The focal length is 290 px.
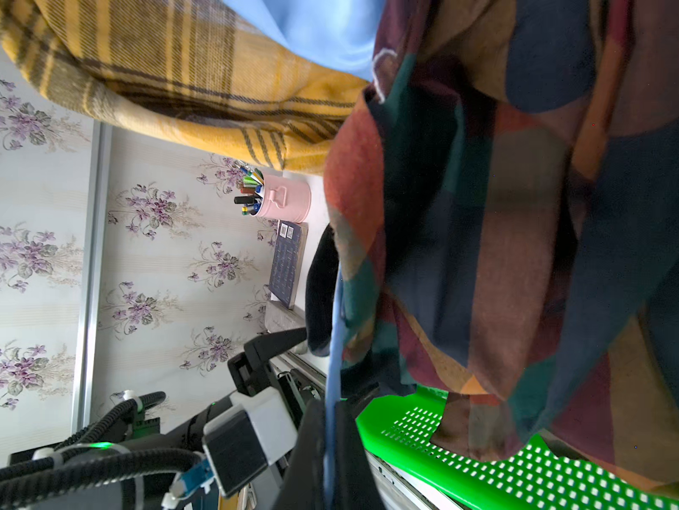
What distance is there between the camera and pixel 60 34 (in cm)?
12.0

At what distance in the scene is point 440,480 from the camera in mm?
263

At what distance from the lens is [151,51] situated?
0.135 metres

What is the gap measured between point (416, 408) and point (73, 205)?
0.716 m

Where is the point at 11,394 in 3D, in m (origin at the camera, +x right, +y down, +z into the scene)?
(-0.622, 0.245, 0.515)

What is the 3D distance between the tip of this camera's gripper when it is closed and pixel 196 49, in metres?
0.172

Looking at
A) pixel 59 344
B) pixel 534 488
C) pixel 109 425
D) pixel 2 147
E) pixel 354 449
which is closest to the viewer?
pixel 354 449

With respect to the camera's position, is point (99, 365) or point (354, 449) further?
point (99, 365)

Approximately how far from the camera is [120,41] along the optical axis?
129 millimetres

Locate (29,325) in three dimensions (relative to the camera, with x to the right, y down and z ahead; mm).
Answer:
(-600, 127, 525)

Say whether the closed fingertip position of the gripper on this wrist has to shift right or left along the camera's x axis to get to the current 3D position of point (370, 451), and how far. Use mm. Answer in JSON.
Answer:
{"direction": "right", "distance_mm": 38}

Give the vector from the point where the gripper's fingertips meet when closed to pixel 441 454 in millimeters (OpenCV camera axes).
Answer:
(103, 134, 192)

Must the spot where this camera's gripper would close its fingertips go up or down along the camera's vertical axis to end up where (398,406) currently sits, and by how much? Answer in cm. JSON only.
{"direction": "down", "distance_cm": 13.0}

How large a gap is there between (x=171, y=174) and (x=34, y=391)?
1.601ft

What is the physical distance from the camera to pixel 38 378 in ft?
1.765

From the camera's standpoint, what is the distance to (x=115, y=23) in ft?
0.418

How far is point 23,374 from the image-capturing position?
0.523 meters

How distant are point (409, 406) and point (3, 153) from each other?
0.789 meters

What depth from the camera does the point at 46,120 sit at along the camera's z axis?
20.46 inches

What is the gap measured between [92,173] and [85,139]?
0.070m

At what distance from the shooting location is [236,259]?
0.771 metres

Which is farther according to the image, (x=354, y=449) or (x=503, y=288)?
(x=503, y=288)

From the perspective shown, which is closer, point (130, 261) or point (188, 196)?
point (130, 261)

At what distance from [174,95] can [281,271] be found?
56.9 centimetres

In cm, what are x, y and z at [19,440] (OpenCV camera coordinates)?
(-62.0, 33.3, 52.7)

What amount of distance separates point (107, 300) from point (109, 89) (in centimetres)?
63.1

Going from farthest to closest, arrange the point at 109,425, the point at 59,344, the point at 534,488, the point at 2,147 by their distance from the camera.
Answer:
the point at 59,344, the point at 2,147, the point at 534,488, the point at 109,425
